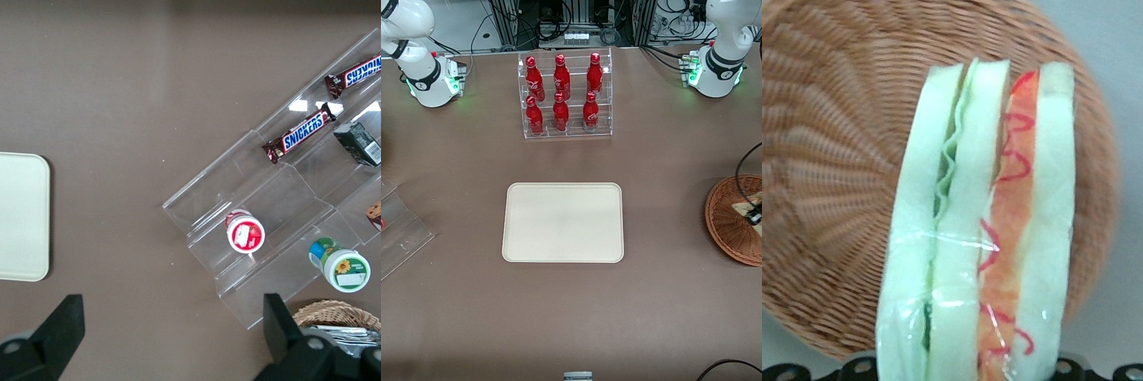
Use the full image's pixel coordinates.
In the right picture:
distance from camera to point (852,191) - 14 inches
distance from camera to the sandwich near (980,255) - 4 inches
distance from camera to point (772,198) - 14 inches
